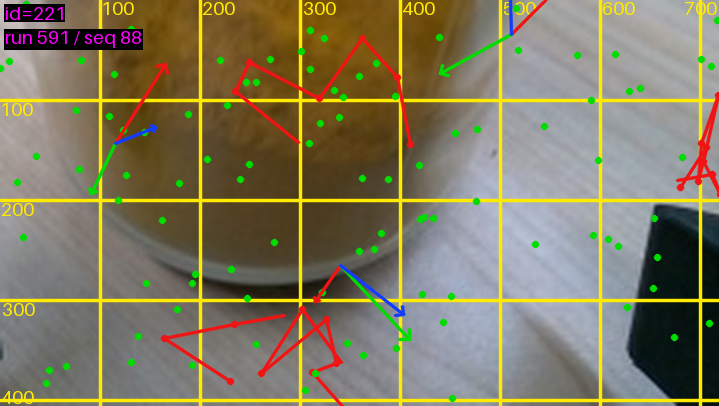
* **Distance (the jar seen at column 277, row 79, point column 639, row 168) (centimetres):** 9.2
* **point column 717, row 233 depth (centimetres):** 8.5
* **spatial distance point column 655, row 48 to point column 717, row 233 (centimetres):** 8.2
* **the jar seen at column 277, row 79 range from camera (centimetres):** 7.5
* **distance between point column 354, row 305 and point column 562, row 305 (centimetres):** 3.7
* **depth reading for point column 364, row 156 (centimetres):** 9.7
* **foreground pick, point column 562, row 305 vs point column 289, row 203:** point column 289, row 203
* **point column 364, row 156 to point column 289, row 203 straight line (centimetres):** 1.3
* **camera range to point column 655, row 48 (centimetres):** 15.5
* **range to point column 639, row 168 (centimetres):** 14.1
